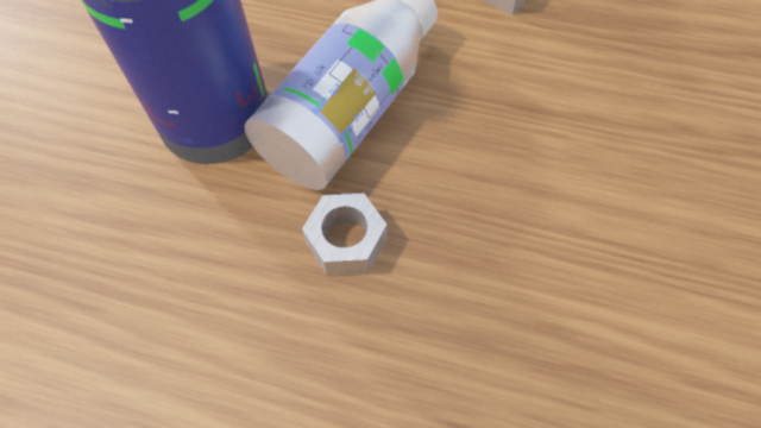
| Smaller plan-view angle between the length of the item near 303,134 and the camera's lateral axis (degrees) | 57 |
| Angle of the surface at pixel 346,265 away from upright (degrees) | 1 |
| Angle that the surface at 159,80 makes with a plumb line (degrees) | 0 |
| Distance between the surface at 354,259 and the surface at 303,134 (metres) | 0.057 |
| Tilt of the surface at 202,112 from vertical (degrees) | 0 |
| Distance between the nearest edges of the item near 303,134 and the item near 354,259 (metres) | 0.005 |
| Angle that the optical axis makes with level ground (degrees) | 63 |
